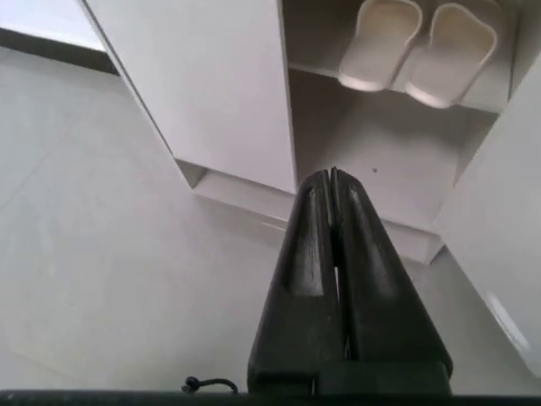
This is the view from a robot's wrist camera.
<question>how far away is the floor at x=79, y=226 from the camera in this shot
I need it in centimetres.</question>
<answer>90.3</answer>
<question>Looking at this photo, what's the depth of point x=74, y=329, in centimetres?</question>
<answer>80.5</answer>
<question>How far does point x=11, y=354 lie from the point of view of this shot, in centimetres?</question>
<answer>80.4</answer>
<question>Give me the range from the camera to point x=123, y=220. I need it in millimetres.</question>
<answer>894</answer>
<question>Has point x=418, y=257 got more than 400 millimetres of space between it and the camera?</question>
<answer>Yes.</answer>
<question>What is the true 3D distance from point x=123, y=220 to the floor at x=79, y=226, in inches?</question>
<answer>4.1</answer>
